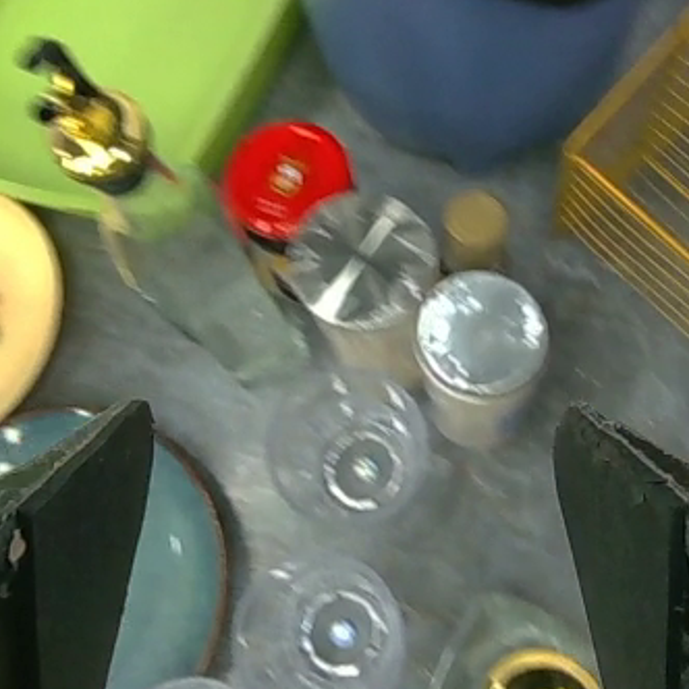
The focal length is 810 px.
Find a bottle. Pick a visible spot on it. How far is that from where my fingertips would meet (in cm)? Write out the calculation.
Where the fingertips would meet: at (349, 422), depth ≈ 14.9 cm
Bottle: at (169, 233), depth ≈ 34.0 cm
Forward = object depth - fingertip depth = 34.0 - 14.9 = 19.1 cm
Right of the fingertips ≈ -7.8 cm
Down from the fingertips ≈ -5.6 cm
Total distance = sqrt(forward^2 + right^2 + down^2) = sqrt(19.1^2 + (-7.8)^2 + (-5.6)^2) = 21.4 cm
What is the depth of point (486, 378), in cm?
35.9
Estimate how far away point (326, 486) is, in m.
0.498
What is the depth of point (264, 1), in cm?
61.9
